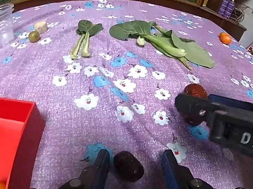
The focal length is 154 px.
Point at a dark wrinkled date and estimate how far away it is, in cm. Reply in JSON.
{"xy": [128, 166], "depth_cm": 11.0}
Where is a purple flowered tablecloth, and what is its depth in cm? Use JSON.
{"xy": [99, 85], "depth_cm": 16.8}
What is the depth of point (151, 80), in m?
0.191
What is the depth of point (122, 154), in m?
0.116
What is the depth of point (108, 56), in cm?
21.4
